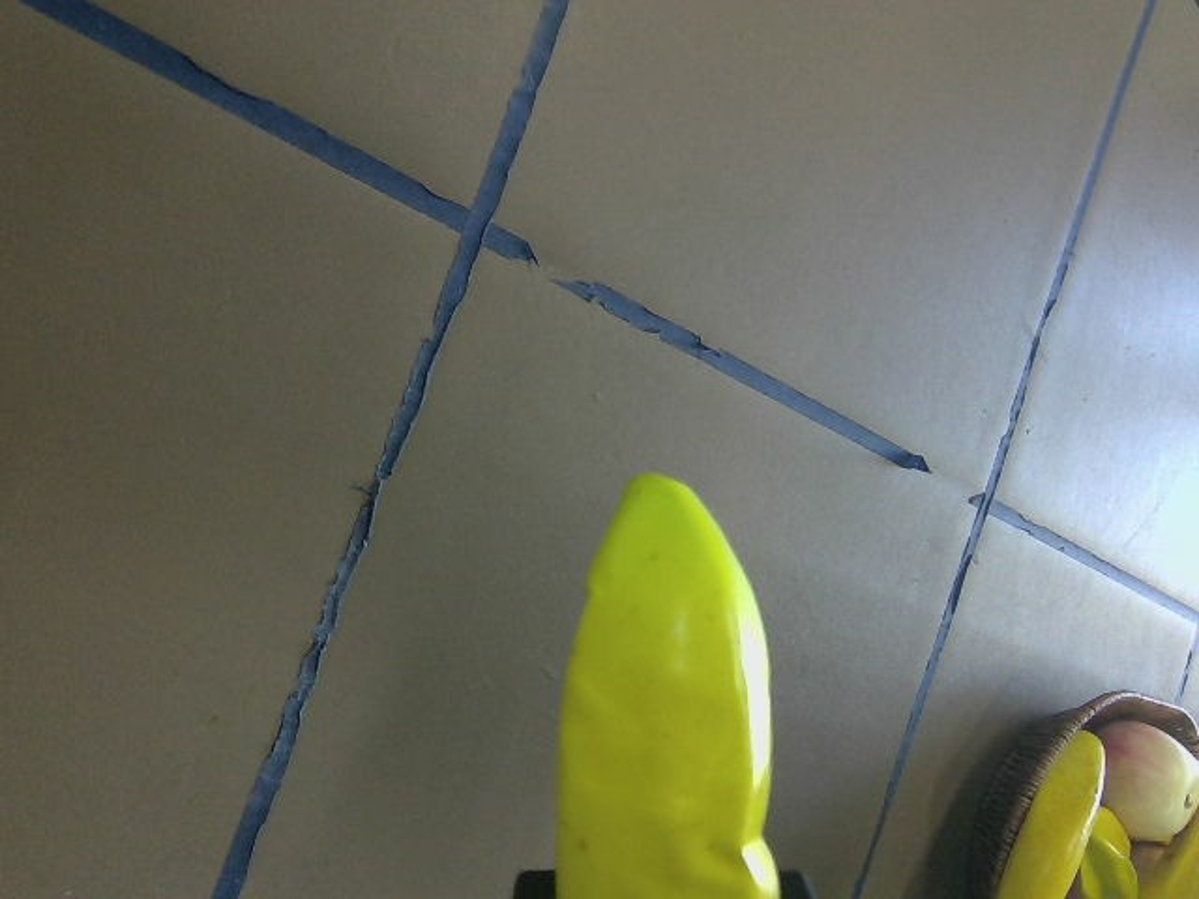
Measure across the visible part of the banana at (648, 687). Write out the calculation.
Actual size: about 3.1 cm
Endpoints: (566, 687), (767, 687)
Size in the image = 767 - 566 = 201 px
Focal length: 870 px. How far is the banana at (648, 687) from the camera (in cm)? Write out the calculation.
Depth = focal length * actual size / size in the image = 870 * 3.1 / 201 = 13.4 cm
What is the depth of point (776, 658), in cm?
47.6
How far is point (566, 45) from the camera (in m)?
0.351
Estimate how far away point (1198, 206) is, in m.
0.676
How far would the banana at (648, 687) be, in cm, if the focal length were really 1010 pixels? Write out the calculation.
Depth = focal length * actual size / size in the image = 1010 * 3.1 / 201 = 15.6 cm
